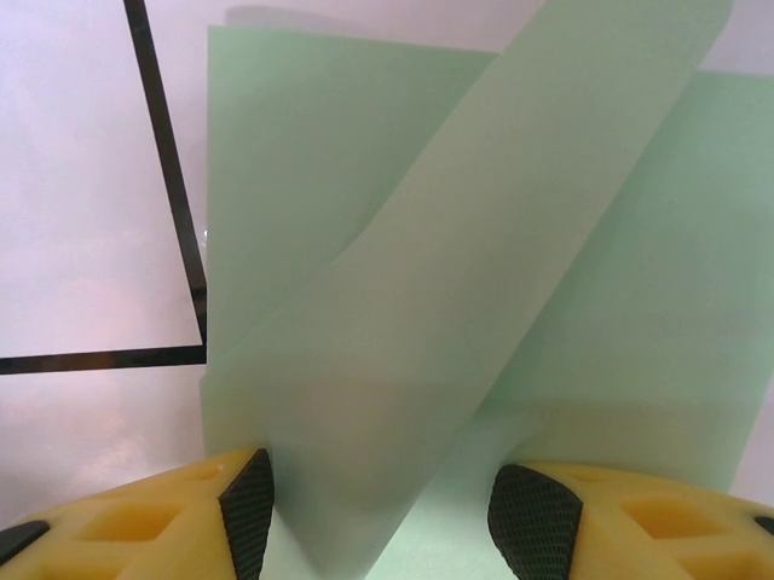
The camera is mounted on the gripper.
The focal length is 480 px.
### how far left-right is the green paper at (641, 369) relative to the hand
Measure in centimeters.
right: 4 cm

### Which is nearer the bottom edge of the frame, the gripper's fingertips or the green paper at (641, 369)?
the gripper's fingertips

